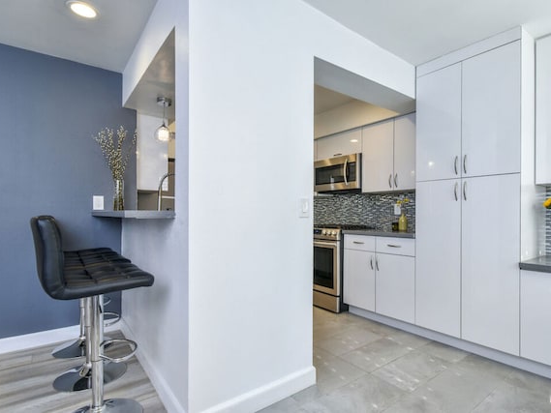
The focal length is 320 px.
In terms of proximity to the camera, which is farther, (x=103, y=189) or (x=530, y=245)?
(x=103, y=189)

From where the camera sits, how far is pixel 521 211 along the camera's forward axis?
2113mm

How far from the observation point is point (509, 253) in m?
2.15

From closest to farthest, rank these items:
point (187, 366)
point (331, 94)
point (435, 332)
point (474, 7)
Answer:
point (187, 366) → point (474, 7) → point (435, 332) → point (331, 94)

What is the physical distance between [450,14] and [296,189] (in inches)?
60.2

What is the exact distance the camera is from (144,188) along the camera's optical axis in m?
3.21

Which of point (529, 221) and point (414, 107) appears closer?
point (529, 221)

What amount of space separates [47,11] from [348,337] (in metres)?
3.22

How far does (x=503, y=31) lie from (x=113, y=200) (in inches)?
132

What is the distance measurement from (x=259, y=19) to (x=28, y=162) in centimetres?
219

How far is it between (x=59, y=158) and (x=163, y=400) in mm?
2139

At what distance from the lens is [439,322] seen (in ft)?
8.31

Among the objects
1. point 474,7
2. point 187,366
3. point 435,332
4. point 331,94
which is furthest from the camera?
point 331,94

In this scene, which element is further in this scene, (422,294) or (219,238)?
(422,294)

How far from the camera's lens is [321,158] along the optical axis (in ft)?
13.6

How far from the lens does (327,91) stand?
3371 mm

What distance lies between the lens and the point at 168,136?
9.68 feet

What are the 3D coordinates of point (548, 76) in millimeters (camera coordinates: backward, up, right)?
(-2189, 929, 1955)

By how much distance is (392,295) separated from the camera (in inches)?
114

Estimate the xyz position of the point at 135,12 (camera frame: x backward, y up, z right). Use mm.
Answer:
(-2056, 1243, -894)

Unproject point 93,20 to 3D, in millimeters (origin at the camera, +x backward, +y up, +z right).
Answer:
(-2160, 1241, -1212)

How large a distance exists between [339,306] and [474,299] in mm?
1383

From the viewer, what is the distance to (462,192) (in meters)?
2.42
